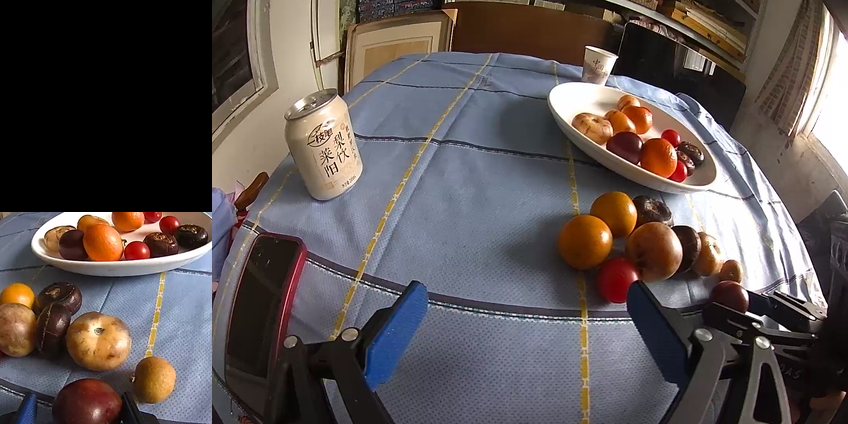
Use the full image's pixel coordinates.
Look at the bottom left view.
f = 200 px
is the pale brown fruit near (98, 341) thinner than 6 centimeters across
Reply YES or NO.
YES

Say which is more distant from the camera: the dark red plum near (88, 410) or the pale brown fruit near (98, 341).
the pale brown fruit

What is the depth value of the small tan fruit near (154, 380)?
10.7 centimeters

